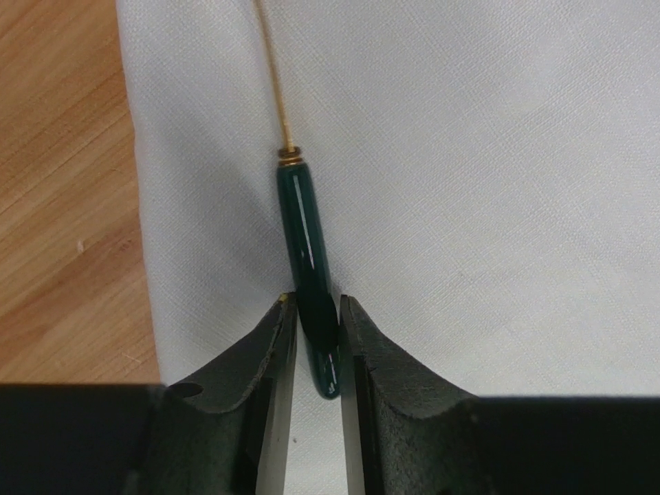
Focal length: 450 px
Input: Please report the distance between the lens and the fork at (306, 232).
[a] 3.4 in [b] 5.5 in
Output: [b]
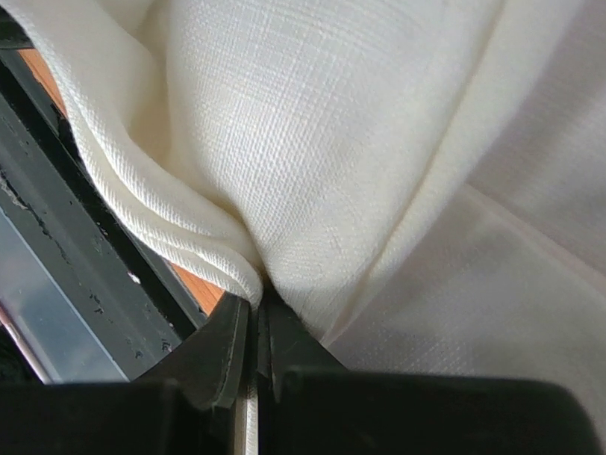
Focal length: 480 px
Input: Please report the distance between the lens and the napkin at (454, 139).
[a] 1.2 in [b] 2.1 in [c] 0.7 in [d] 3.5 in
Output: [d]
